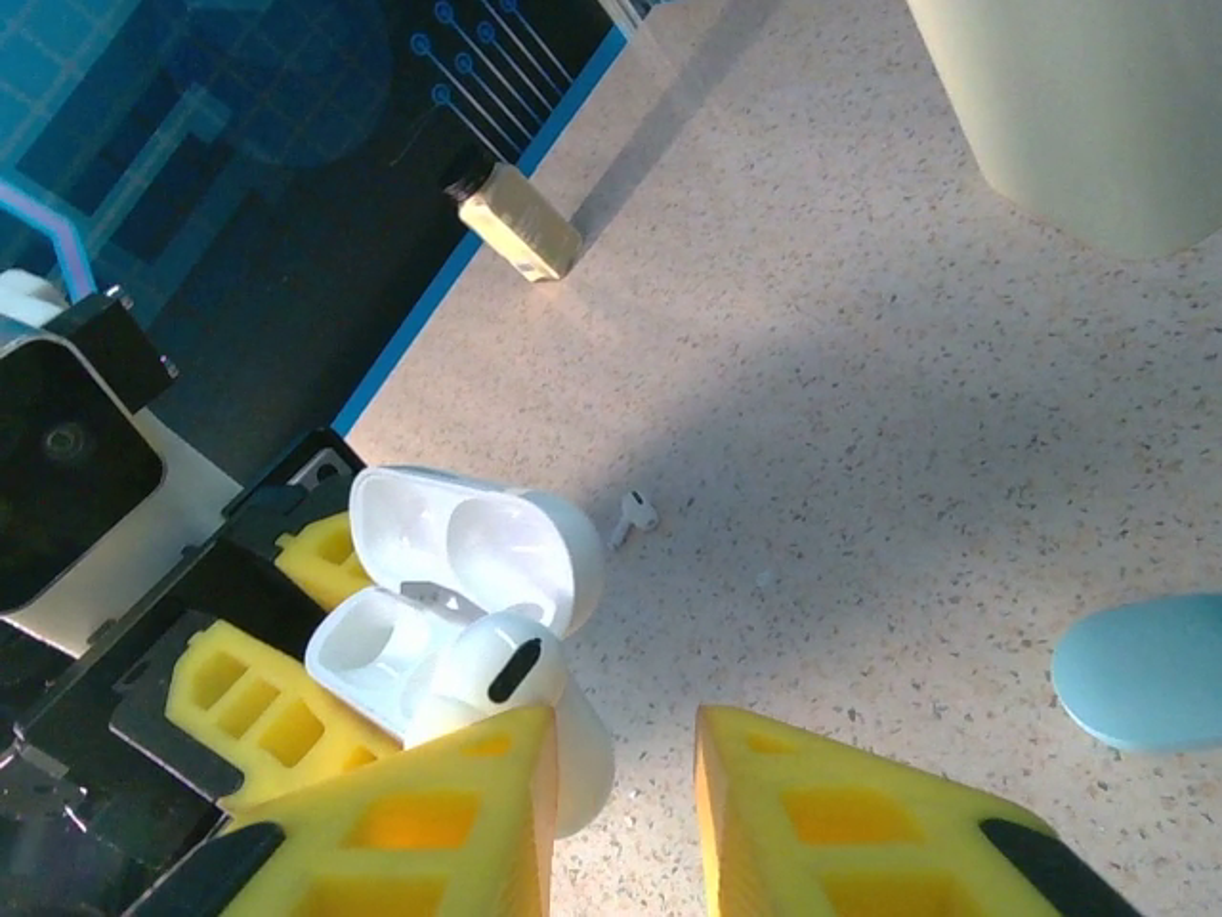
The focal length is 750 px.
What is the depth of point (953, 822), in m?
0.062
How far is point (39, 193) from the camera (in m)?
0.548
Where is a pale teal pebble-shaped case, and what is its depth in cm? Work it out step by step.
Location: (1146, 669)
Edges: (1136, 602), (1136, 751)
Apparent size = 751 − 602 = 149 px
True size ≈ 4.3 cm
Distance = focal length × true size / apparent size = 750 × 4.3 / 149 = 21.6 cm
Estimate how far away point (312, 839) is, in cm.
6.1
